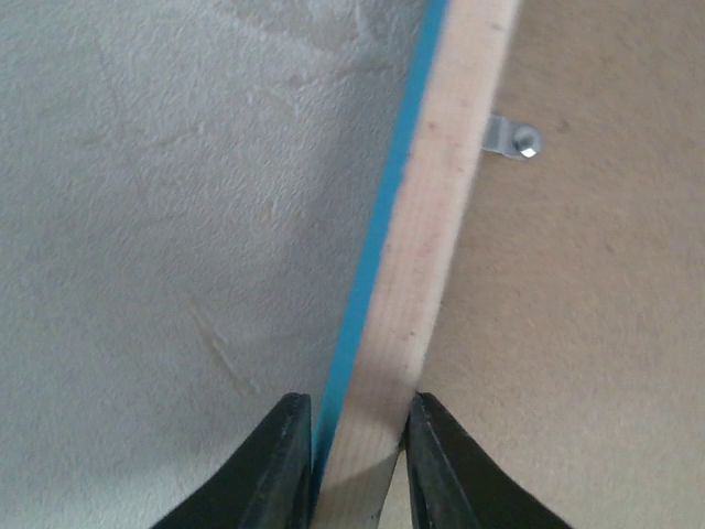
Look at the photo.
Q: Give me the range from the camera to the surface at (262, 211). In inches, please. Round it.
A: Somewhere near 4 inches.
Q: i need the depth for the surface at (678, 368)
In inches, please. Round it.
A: Maybe 5 inches.
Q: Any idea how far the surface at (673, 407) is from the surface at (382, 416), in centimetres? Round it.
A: Roughly 9 centimetres in a straight line.
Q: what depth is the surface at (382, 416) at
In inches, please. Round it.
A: The camera is 3 inches from the surface at (382, 416).
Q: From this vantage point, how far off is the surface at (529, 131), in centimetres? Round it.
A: It's 10 centimetres away.
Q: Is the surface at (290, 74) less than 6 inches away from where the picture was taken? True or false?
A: true
